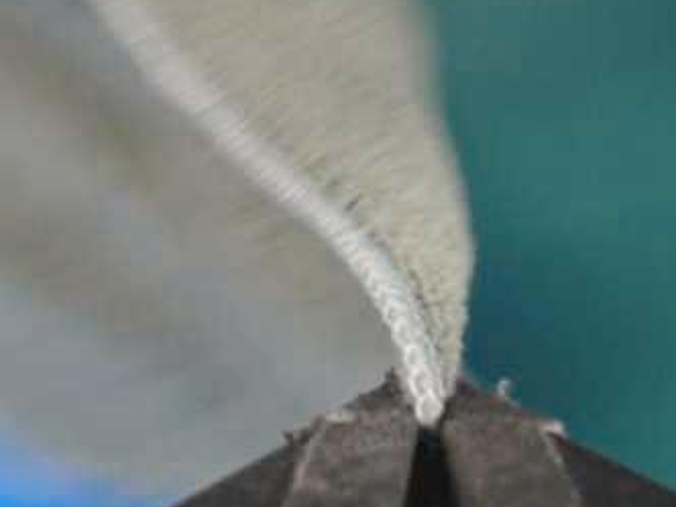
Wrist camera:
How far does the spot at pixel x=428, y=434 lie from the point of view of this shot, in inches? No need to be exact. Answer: 5
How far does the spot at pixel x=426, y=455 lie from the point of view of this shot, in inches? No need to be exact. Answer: 5
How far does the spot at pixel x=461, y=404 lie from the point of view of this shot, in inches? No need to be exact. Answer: 5
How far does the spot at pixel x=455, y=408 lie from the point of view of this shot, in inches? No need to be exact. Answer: 5
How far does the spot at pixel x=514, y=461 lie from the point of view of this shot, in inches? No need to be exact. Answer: 5
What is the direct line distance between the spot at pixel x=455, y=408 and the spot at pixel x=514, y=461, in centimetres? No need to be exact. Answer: 2
